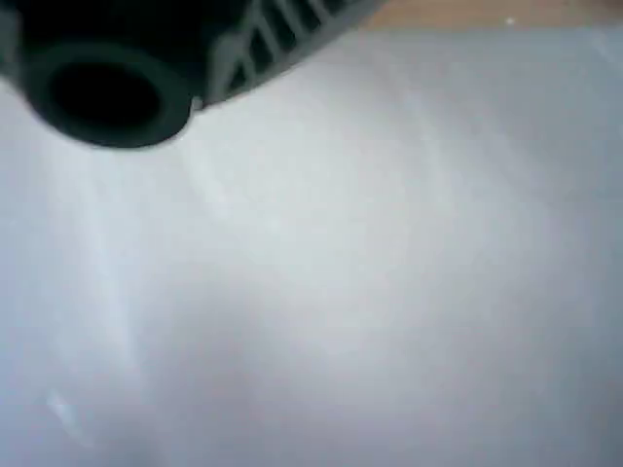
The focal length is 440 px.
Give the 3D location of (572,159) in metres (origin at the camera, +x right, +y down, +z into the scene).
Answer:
(0.098, -0.025, 0.163)

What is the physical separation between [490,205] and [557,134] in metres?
0.034

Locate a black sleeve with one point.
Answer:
(102, 92)

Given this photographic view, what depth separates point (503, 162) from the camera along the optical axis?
0.166 m

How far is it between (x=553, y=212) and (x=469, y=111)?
57 millimetres

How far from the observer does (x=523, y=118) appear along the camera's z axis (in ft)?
0.512

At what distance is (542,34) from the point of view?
0.459ft

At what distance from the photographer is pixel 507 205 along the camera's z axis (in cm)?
17.6

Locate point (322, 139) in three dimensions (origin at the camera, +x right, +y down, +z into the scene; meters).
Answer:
(0.006, -0.033, 0.166)

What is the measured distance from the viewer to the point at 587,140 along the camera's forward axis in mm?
159

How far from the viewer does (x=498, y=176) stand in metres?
0.169

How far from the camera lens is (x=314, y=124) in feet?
0.534

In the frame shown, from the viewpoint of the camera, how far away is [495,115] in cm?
15.6
